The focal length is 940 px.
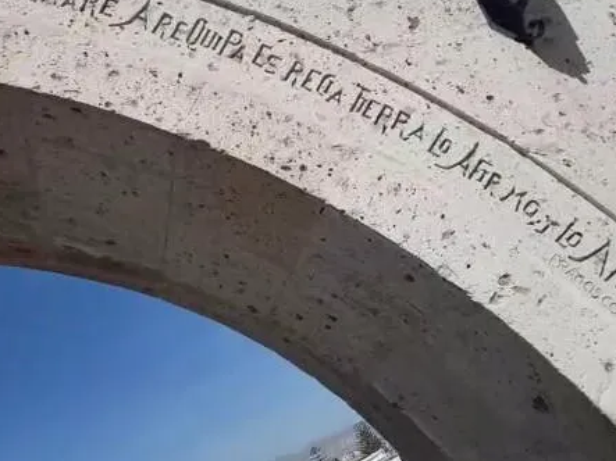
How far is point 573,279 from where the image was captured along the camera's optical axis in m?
2.89

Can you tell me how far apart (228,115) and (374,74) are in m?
0.51

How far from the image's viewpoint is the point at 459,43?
125 inches

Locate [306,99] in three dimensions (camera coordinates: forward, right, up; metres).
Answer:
(2.93, 0.00, 0.41)

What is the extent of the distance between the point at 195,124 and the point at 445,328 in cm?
102

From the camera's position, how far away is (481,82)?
3.11 m

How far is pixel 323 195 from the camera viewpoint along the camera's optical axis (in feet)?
9.26

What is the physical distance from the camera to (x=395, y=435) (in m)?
3.87

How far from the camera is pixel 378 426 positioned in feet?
12.9

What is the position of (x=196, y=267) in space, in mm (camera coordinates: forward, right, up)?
(3448, -407, -135)

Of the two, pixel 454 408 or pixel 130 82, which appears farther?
pixel 454 408

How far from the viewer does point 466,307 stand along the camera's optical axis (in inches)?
113

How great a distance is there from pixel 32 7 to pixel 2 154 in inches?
19.1

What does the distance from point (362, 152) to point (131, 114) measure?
2.32 ft

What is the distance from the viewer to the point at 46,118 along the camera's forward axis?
2869mm

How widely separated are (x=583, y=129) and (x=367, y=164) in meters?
0.77

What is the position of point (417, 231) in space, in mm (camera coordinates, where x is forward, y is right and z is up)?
(2834, 328, -2)

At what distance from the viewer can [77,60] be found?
9.33 feet

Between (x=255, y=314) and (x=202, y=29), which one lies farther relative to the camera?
(x=255, y=314)

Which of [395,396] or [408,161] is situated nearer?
[408,161]

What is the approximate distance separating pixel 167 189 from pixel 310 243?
50cm
